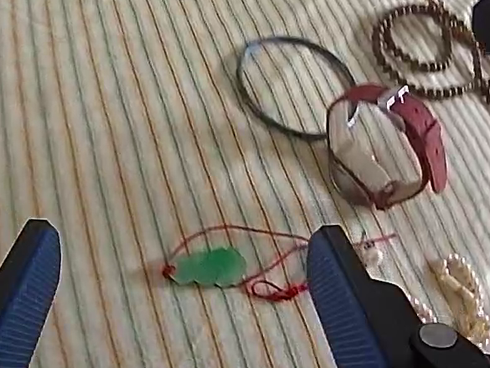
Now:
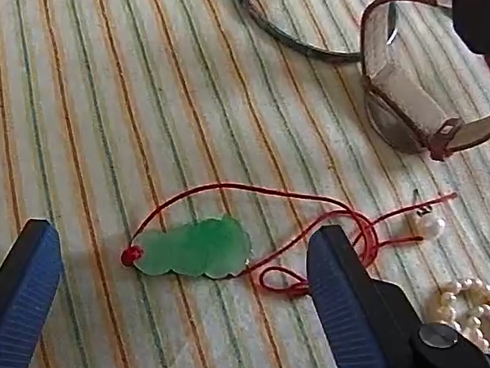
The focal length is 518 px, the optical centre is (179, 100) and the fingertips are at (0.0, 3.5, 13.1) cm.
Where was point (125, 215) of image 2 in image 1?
[163, 245]
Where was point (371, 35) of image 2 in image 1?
[334, 121]
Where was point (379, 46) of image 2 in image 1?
[340, 128]
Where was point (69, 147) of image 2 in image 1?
[124, 199]
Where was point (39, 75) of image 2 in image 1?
[100, 147]
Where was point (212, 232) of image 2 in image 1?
[221, 256]
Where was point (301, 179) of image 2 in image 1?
[281, 223]
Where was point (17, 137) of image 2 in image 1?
[88, 193]
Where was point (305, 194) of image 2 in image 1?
[283, 232]
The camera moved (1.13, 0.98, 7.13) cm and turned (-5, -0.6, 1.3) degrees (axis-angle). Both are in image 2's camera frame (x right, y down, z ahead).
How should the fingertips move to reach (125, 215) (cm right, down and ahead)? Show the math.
In image 1: (163, 245)
Lens distortion: small
Corrected for the turn = (163, 245) rotated by (5, 0.6, -1.3) degrees = (171, 198)
Shift in x = 171 − 125 = 46 px
Pixels from centre = 171 − 179 = -8 px
Depth = (focal length × move right − pixels from centre × move ahead) ÷ shift = (518 × 1.13 − (-8) × 7.13) ÷ 46 = (585.34 − (-57.04)) ÷ 46 = 642.38 ÷ 46 = 14.0 cm
Right of the camera = (x − centre x) × depth ÷ focal length = (125 − 179) × 14.0 ÷ 518 = -1.5 cm
Down from the camera = (y − centre y) × depth ÷ focal length = (215 − 100) × 14.0 ÷ 518 = 3.1 cm
From the fingertips = (right, down, depth) − fingertips = (-1.5, 3.1, 14.0) − (0.0, 3.5, 13.1) = (-1.5, -0.4, 0.9) cm
Between the fingers? maybe
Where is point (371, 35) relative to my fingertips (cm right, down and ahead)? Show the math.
In image 1: (334, 121)
Lens distortion: too large to triangulate
Estimated depth ≈ 16.8 cm
Right of the camera ≈ 6.6 cm
Down from the camera ≈ -2.2 cm
From the fingertips = (right, down, depth) − fingertips = (6.6, -2.2, 16.8) − (0.0, 3.5, 13.1) = (6.6, -5.7, 3.7) cm
Between the fingers? no
